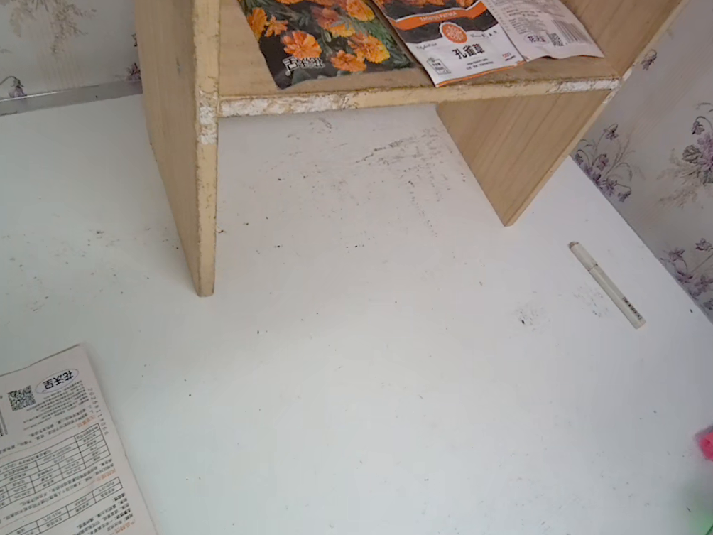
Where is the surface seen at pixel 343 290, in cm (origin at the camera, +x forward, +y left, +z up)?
(50.4, 1.2, -2.4)

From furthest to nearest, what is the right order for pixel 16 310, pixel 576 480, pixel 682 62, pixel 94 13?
pixel 682 62
pixel 94 13
pixel 576 480
pixel 16 310

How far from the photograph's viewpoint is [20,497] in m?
0.342

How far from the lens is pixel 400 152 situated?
638 millimetres

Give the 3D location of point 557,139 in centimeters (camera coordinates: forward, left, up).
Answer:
(52.4, -22.2, 13.0)

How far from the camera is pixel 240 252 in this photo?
0.496 meters

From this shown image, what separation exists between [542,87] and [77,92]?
1.616 ft

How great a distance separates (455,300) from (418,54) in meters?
0.257

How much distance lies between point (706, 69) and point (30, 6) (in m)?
0.806

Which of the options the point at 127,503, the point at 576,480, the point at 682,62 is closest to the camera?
the point at 127,503

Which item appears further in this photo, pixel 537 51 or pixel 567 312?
pixel 567 312

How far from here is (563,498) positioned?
443mm

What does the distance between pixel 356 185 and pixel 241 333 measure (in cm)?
23.0

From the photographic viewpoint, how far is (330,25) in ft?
1.143

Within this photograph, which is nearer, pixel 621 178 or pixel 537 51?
pixel 537 51

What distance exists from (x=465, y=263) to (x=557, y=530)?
281 millimetres

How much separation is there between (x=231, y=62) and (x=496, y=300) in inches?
14.67

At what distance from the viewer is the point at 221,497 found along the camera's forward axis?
37.4 cm

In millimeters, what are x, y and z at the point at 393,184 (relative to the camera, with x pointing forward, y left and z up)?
(605, -47, 95)

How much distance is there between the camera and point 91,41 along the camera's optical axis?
1.818 feet

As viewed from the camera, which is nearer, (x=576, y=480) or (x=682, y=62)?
(x=576, y=480)

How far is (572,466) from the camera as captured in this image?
46.3 centimetres

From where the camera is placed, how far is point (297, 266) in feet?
1.655
